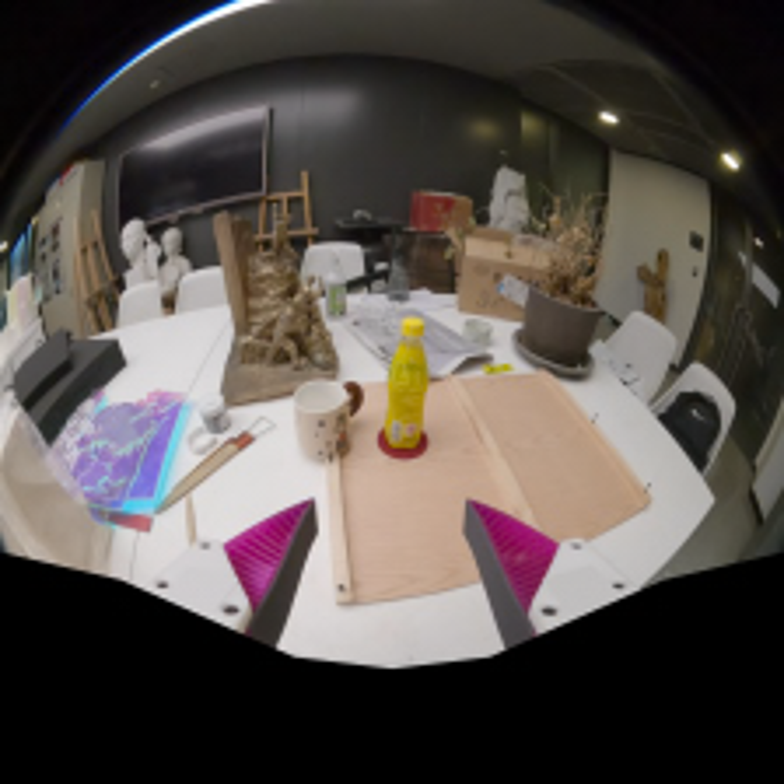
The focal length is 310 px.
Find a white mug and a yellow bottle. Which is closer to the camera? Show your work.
White mug: at (320, 397), depth: about 50.4 cm
Yellow bottle: at (411, 362), depth: about 42.2 cm
Comparison: 42.2 < 50.4
Closer: yellow bottle
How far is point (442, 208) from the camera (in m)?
1.947
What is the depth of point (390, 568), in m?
0.351
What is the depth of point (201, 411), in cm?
49.5
